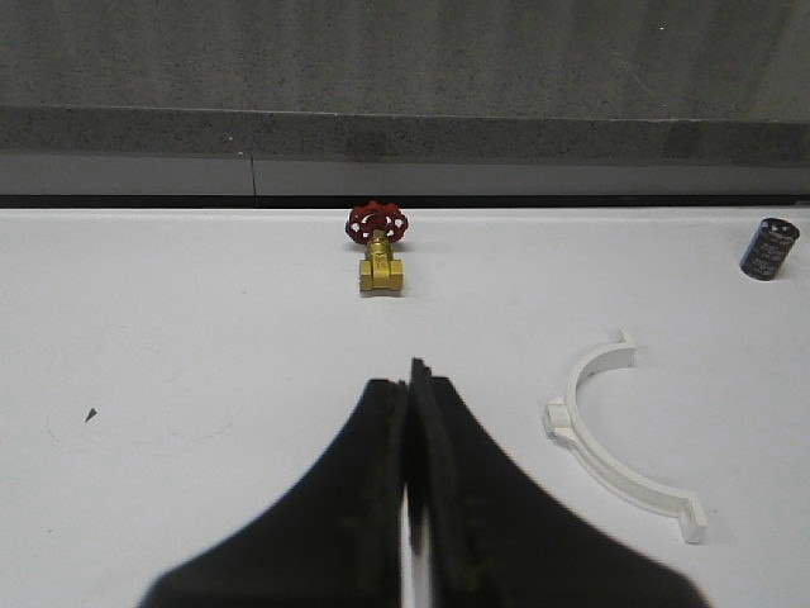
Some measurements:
Looking at this picture, how long is the black capacitor seen at (x=775, y=237)?
=> 5.3 centimeters
How far does the black capacitor seen at (x=775, y=237) lie from the point of view of this shot?
=> 51.1 centimeters
